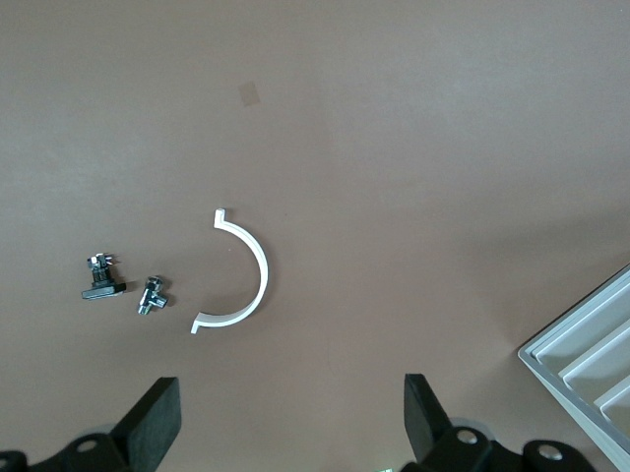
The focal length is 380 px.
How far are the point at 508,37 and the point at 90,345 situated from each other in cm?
77.0

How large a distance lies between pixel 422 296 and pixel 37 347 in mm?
615

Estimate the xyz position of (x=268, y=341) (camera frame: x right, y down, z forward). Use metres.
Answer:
(-0.079, 0.160, 0.603)

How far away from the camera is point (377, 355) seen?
23.94 inches

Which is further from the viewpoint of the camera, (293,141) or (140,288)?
(140,288)

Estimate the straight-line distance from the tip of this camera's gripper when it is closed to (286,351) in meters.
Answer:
0.458

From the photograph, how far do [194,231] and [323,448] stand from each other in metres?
0.421

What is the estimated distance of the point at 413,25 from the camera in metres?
0.511

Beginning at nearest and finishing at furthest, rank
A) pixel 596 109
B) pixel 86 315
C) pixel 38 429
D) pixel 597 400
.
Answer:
pixel 597 400 → pixel 596 109 → pixel 86 315 → pixel 38 429

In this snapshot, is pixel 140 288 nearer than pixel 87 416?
Yes

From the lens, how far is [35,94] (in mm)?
527

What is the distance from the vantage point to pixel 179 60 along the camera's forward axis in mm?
519

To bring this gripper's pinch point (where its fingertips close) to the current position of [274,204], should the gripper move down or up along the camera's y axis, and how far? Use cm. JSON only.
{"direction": "up", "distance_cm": 11.5}

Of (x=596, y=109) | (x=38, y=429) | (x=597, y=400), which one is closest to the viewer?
(x=597, y=400)

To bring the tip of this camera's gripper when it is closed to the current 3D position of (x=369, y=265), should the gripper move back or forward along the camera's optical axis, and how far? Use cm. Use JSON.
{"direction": "forward", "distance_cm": 41.4}

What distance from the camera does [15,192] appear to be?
0.554 metres

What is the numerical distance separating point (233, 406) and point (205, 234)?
29.1 centimetres

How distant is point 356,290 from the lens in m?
0.586

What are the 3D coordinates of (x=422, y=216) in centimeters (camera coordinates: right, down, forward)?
(15.5, -3.5, 56.4)

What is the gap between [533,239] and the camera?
57.0cm

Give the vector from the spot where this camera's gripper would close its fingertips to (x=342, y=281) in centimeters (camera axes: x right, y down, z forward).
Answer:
(4.7, 0.1, 41.9)

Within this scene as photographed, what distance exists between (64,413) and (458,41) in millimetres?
836

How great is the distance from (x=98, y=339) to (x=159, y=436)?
561mm

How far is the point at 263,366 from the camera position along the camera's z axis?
61.1 cm

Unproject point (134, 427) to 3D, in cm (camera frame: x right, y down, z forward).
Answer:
(-5.6, 5.7, 11.4)

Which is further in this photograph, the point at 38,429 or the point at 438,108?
the point at 38,429

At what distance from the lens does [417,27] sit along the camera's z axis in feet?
1.678
